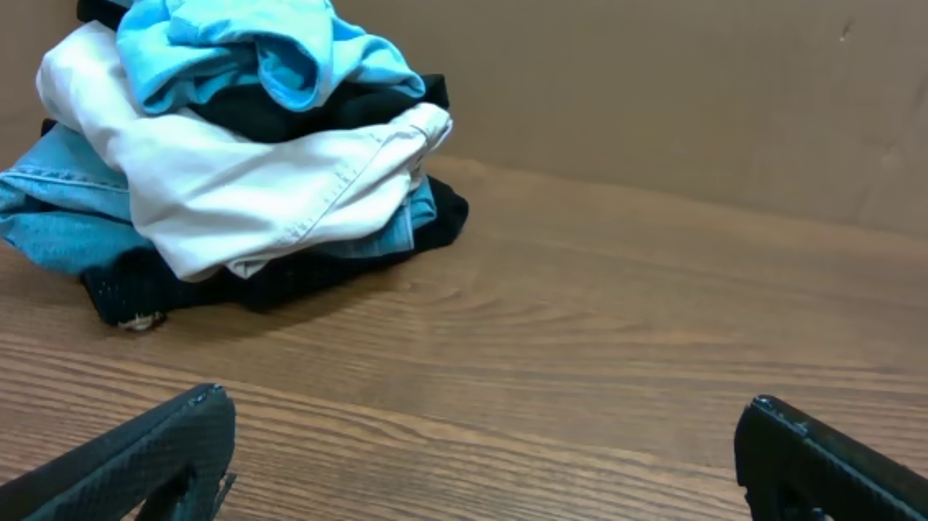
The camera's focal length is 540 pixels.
Side offset from my fingertips to the T-shirt at <225, 4>?
15.7 centimeters to the left
Robot, how far forward along the gripper's pointing direction is the T-shirt at <225, 4> from your fingertips?
27.2 centimeters
on the wrist cam picture how far up or down is the T-shirt at <225, 4> from where the fingers aim
5.2 centimeters up
